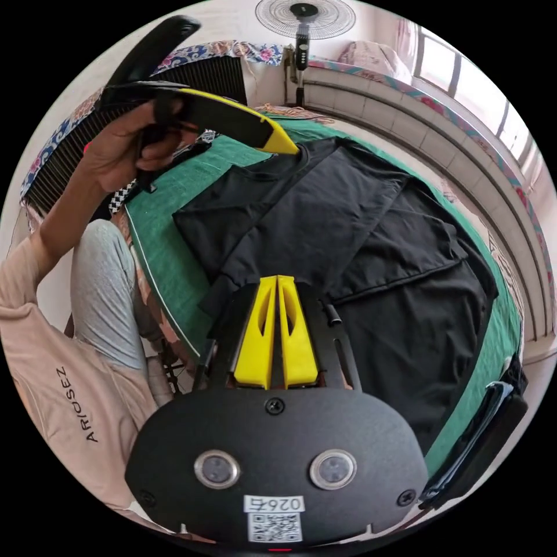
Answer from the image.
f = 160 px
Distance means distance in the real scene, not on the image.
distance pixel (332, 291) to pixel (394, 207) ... 301 millimeters
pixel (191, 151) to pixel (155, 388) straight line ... 921 millimeters
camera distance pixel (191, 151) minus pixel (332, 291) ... 225 millimeters
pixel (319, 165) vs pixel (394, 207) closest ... pixel (394, 207)
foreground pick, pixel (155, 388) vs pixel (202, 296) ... pixel (202, 296)
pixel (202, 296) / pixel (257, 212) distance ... 217 millimeters
